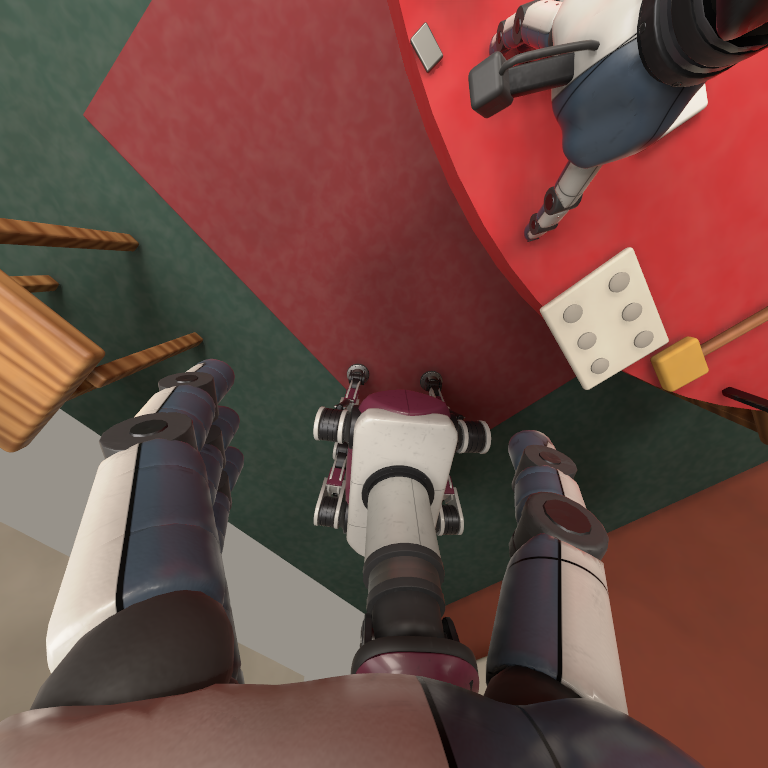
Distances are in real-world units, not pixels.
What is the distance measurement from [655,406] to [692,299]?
1.317 metres

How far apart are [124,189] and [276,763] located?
4.690ft

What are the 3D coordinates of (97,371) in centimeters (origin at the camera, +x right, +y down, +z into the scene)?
(-76.5, -3.3, 71.9)

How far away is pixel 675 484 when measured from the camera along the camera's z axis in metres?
1.461

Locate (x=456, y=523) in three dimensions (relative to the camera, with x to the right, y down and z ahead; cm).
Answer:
(23.5, 45.2, 87.1)

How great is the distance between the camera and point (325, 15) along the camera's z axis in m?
0.746

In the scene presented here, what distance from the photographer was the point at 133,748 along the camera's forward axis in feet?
0.072

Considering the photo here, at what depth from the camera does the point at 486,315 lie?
1078 millimetres

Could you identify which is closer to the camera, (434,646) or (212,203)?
(434,646)

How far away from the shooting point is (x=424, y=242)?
97.2 cm

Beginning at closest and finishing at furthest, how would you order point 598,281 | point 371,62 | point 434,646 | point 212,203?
point 598,281 → point 434,646 → point 371,62 → point 212,203

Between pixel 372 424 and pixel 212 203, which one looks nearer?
pixel 372 424

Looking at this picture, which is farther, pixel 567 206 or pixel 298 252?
pixel 298 252

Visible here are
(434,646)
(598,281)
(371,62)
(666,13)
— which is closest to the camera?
(666,13)

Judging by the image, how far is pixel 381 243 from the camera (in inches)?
38.30

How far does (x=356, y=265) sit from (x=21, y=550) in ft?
8.125

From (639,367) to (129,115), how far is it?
57.51 inches

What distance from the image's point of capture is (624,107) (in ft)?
0.481

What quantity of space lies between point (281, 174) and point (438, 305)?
27.34 inches

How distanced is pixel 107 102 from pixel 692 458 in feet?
9.148

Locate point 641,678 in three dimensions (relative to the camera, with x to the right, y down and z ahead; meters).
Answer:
(1.120, 1.281, 1.171)

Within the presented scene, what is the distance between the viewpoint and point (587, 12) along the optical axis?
142 mm

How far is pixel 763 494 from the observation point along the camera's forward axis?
132.7cm
